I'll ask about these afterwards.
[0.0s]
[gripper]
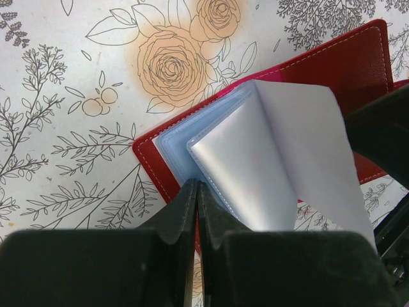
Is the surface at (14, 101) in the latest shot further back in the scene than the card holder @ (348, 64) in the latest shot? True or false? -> false
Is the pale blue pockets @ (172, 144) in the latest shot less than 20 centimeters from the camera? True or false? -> true
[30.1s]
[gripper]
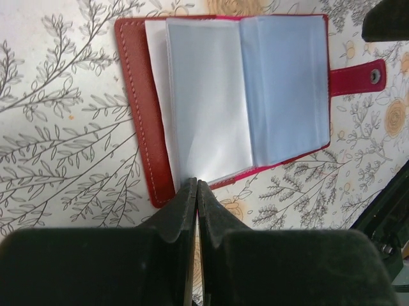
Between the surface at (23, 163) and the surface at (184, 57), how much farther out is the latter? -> In this image, the surface at (184, 57) is behind the surface at (23, 163) by roughly 2.2 centimeters.
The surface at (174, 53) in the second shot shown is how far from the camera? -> Looking through the camera, the surface at (174, 53) in the second shot shown is about 13.5 centimeters away.
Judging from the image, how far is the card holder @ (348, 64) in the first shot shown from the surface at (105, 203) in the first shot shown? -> The 3D distance between the card holder @ (348, 64) in the first shot shown and the surface at (105, 203) in the first shot shown comes to 16.0 centimeters.
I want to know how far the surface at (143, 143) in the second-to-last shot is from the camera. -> The distance between the camera and the surface at (143, 143) in the second-to-last shot comes out to 14.1 centimeters.
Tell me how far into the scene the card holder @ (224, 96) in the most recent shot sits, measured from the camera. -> The estimated depth of the card holder @ (224, 96) in the most recent shot from the camera is 15.4 centimeters.
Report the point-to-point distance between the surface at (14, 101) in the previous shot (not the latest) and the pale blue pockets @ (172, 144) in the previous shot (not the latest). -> The segment joining the surface at (14, 101) in the previous shot (not the latest) and the pale blue pockets @ (172, 144) in the previous shot (not the latest) has a length of 7.9 centimeters.
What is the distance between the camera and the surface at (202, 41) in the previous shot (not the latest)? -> The range from the camera to the surface at (202, 41) in the previous shot (not the latest) is 14.2 centimeters.
